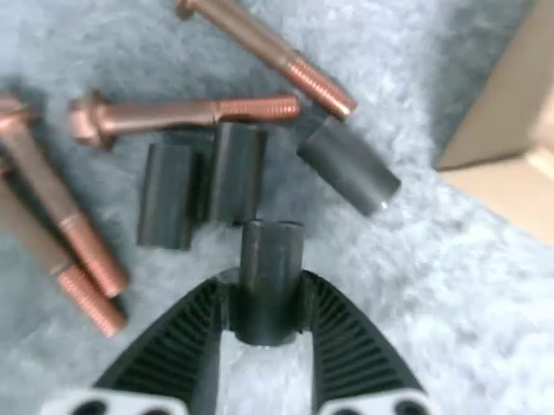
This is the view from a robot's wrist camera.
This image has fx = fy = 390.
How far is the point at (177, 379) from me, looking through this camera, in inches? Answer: 3.1 in
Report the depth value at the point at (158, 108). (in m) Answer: 0.130 m
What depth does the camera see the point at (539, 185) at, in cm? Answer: 10.4 cm
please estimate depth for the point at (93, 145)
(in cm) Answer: 13.2 cm
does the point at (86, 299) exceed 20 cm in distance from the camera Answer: no
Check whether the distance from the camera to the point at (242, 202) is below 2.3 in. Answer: no
